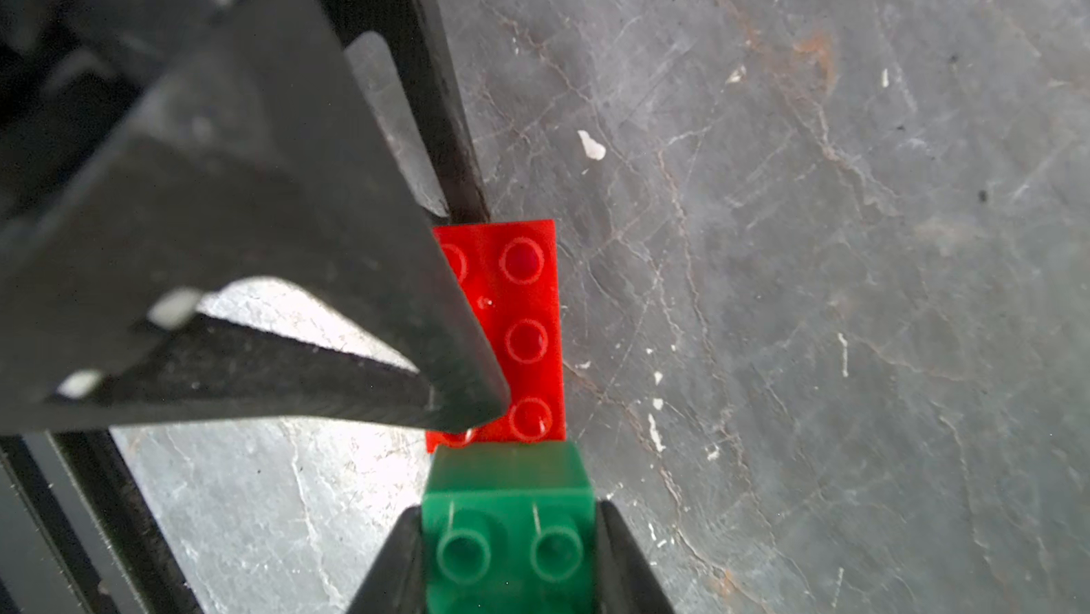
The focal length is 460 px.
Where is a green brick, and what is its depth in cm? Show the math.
Pixel: (507, 499)
Edge pixels: (426, 559), (592, 559)
Size in pixels = 592 − 426 = 166 px
True size ≈ 2.9 cm
Depth = focal length × true size / size in pixels = 460 × 2.9 / 166 = 8.0 cm
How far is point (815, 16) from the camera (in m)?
0.157
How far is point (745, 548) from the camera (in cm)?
17.3
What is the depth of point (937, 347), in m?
0.170
